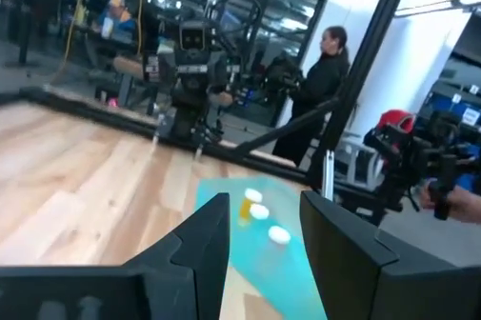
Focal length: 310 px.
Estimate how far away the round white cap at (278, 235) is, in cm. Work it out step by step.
Actual size ≈ 2.8 cm
Edge pixels: (268, 230), (289, 240)
Apparent size = √((289 − 268)² + (240 − 230)²) = 23 px
Distance = focal length × actual size / apparent size = 310 × 2.8 / 23 = 37.7 cm
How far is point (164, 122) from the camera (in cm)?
81.0
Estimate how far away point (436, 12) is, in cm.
361.0
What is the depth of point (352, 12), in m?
4.18
